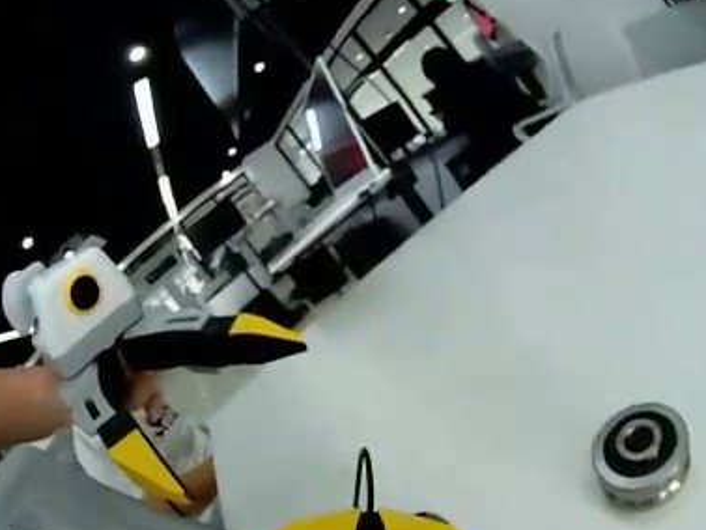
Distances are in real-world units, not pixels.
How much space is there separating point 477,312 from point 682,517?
24.1cm

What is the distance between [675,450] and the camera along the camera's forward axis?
9.6cm

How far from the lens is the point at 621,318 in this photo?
0.197 meters

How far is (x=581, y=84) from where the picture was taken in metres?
1.859

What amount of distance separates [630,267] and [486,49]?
2.622 metres

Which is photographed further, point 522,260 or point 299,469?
point 522,260

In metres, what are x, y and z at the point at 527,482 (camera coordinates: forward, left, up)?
(0.149, -0.080, -0.098)

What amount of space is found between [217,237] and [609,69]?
3.295m

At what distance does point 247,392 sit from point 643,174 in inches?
22.16

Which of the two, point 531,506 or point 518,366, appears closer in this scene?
point 531,506

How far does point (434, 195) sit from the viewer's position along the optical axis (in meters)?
2.158

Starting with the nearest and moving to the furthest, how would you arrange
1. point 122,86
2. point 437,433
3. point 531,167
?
point 437,433 < point 531,167 < point 122,86

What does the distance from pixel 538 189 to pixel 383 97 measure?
419.8cm

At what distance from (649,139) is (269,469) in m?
0.587

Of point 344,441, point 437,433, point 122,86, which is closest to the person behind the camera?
point 437,433

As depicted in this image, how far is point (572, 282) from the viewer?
26.4 cm

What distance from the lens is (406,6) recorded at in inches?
129.01

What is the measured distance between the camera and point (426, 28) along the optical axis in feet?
10.851

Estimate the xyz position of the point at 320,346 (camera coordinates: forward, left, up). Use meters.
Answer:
(0.493, 0.042, -0.102)

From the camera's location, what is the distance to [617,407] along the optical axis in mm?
149

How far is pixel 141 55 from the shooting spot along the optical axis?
2.331 m

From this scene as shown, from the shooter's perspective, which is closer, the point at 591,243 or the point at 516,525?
the point at 516,525

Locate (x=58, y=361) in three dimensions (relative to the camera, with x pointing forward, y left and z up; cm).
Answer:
(18.6, 17.9, -5.1)
